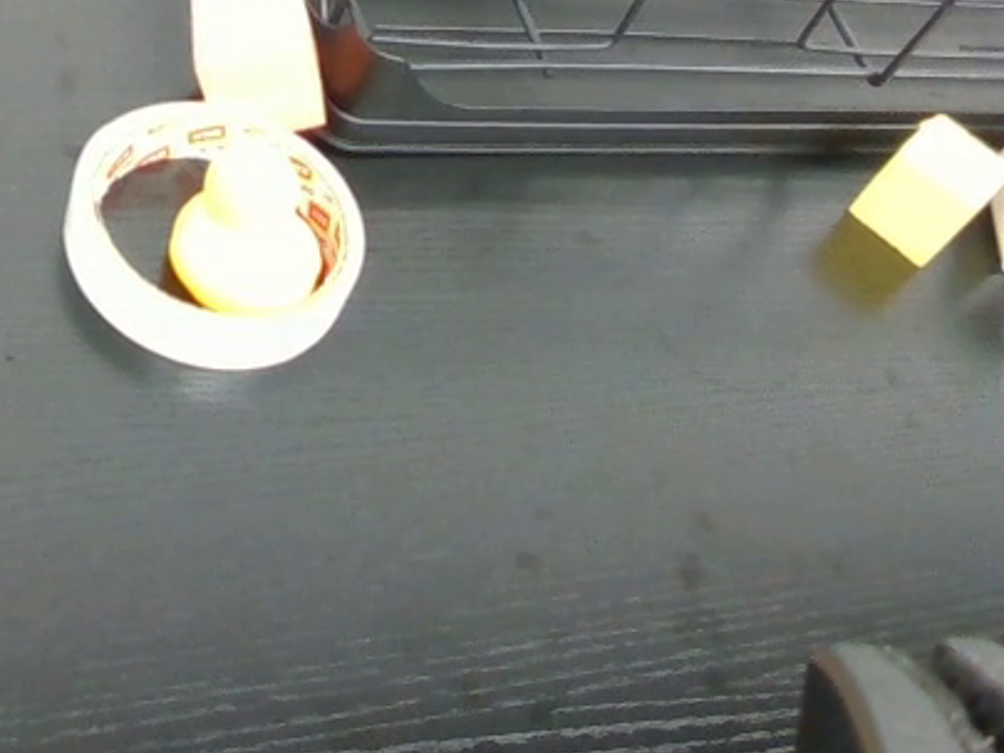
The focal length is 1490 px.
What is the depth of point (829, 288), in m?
0.565
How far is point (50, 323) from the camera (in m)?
0.449
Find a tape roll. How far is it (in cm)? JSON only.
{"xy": [187, 333], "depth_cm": 44.8}
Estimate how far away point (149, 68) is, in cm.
52.7
